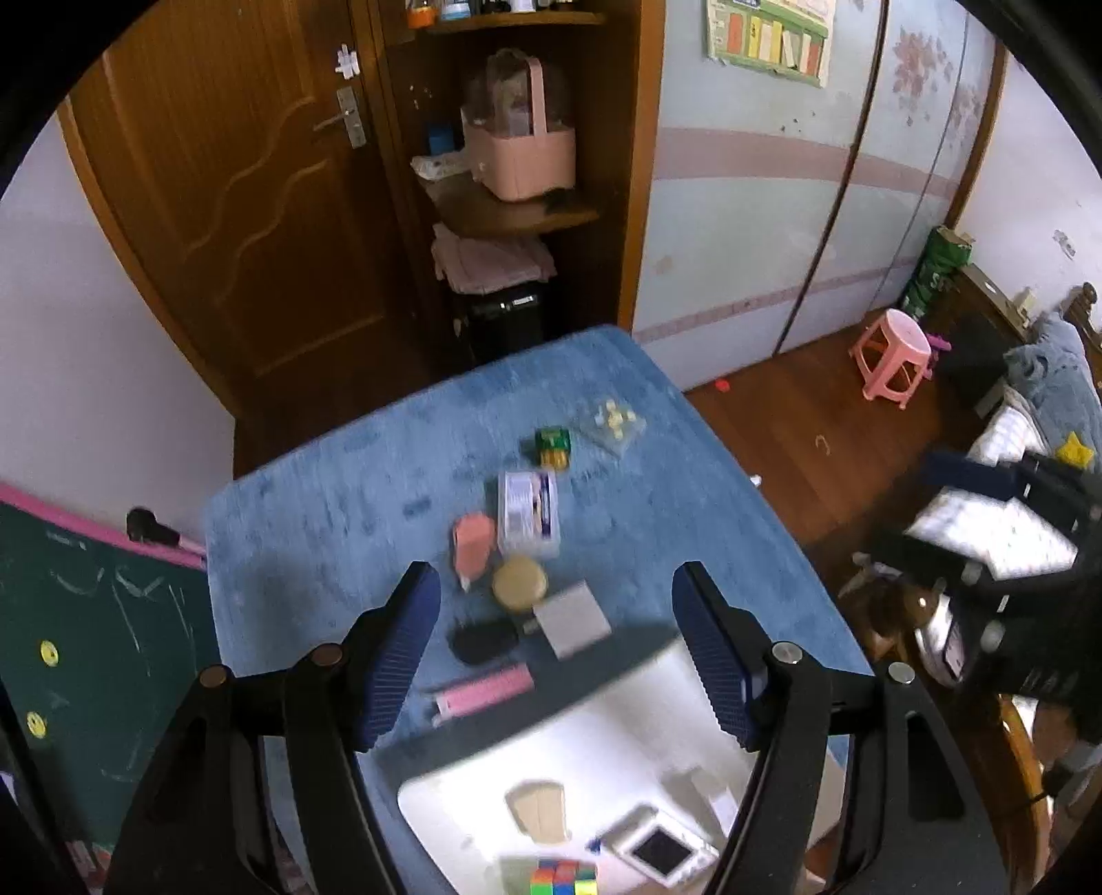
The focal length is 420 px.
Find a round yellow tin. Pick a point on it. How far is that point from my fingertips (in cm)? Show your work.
Where the fingertips would meet: pixel (551, 571), depth ~ 13.1 cm
Round yellow tin: pixel (518, 583), depth ~ 38.8 cm
Forward = object depth - fingertip depth = 38.8 - 13.1 = 25.7 cm
Right of the fingertips ~ -3.1 cm
Down from the fingertips ~ 8.1 cm
Total distance = sqrt(forward**2 + right**2 + down**2) = sqrt(25.7**2 + (-3.1)**2 + 8.1**2) = 27.1 cm
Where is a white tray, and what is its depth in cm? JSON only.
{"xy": [483, 777], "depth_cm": 30.2}
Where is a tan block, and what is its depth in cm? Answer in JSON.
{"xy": [541, 813], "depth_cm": 26.8}
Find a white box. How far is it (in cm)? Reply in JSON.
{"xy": [572, 619], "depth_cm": 35.5}
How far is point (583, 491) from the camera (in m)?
0.451
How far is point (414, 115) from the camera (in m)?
0.788
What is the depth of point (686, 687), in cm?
34.1
